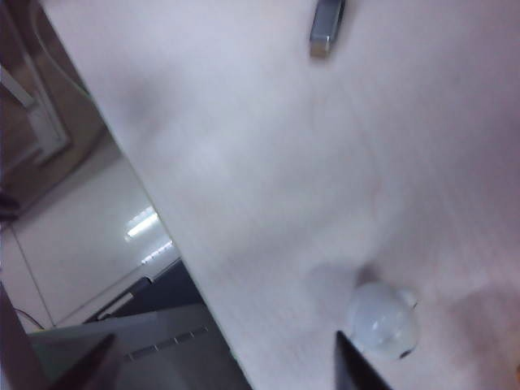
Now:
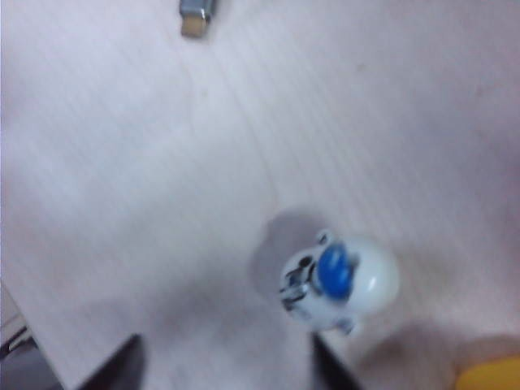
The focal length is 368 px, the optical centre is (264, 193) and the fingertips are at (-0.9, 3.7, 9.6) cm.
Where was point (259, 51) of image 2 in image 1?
[371, 68]
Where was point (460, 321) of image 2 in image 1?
out of view
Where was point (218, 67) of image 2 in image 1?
[337, 80]
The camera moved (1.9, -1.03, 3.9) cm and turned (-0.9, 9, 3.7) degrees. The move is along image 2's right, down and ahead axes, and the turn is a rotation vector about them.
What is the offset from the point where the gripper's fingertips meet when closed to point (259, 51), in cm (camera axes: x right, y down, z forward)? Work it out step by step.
In image 1: (371, 68)
Lens distortion: small
Without the rotation = (371, 68) rotated by (0.9, -9, -3.7) degrees = (303, 61)
Shift in x = 303 − 259 = 44 px
Pixels from centre = 303 − 264 = 39 px
Depth = (focal length × move right − pixels from centre × move ahead) / shift = (368 × 1.9 − 39 × 3.9) / 44 = (699.2 − 152.1) / 44 = 547.1 / 44 = 12.4 cm
Right of the camera = (x − centre x) × depth / focal length = (259 − 264) × 12.4 / 368 = -0.2 cm
Down from the camera = (y − centre y) × depth / focal length = (51 − 193) × 12.4 / 368 = -4.8 cm
Offset = (right, down, depth) − fingertips = (-0.2, -4.8, 12.4) − (-0.9, 3.7, 9.6) = (0.7, -8.5, 2.8) cm
Between the fingers? no
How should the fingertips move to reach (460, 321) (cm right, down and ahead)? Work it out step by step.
In image 1: out of view, so can't triangulate
Depth ≈ 11.4 cm
Right of the camera = (x − centre x) × depth / focal length = (460 − 264) × 11.4 / 368 = 6.1 cm
Down from the camera = (y − centre y) × depth / focal length = (321 − 193) × 11.4 / 368 = 4.0 cm
Offset = (right, down, depth) − fingertips = (6.1, 4.0, 11.4) − (-0.9, 3.7, 9.6) = (7.0, 0.3, 1.8) cm
Between the fingers? no
